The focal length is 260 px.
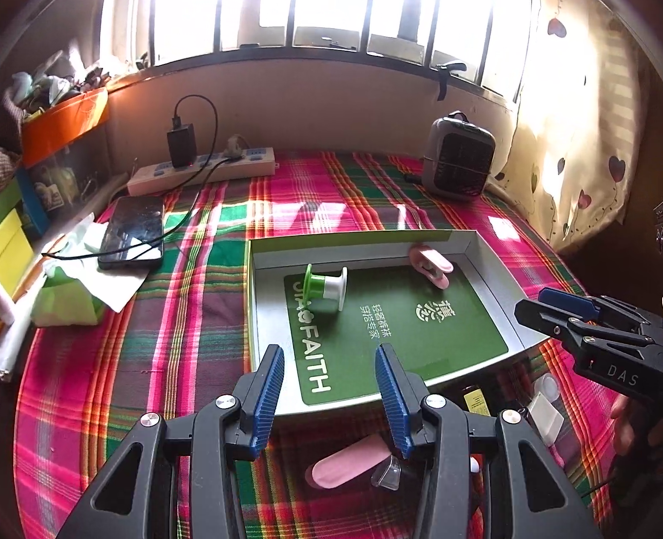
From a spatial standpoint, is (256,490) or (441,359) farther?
(441,359)

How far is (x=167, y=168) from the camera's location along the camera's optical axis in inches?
14.17

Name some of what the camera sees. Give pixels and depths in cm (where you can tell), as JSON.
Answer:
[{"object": "black phone", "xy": [134, 232], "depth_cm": 23.5}, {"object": "tissue pack", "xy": [65, 299]}, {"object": "pink clip", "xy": [430, 263], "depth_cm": 24.6}, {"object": "curtain", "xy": [584, 121]}, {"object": "shallow green-lined box", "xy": [487, 250], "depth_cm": 25.1}, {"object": "charger", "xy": [180, 146], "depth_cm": 33.8}]

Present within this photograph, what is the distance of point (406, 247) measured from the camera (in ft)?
0.85

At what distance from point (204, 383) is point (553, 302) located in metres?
0.28

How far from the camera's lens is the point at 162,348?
0.17 metres

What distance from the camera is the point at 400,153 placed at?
53.6 centimetres

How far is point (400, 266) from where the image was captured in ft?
0.85

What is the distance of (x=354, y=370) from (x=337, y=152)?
1.462ft

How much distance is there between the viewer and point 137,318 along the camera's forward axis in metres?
0.18

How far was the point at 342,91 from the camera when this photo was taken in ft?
1.41

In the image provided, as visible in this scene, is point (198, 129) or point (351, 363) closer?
point (351, 363)

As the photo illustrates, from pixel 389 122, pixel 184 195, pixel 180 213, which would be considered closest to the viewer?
pixel 180 213

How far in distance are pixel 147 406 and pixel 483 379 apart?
0.855 ft

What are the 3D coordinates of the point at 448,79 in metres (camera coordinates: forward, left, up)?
(0.416, -0.253, 0.416)

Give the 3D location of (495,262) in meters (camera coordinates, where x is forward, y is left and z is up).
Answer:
(0.240, -0.174, 0.010)

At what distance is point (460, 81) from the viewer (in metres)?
0.42

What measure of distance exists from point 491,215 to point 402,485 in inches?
17.24
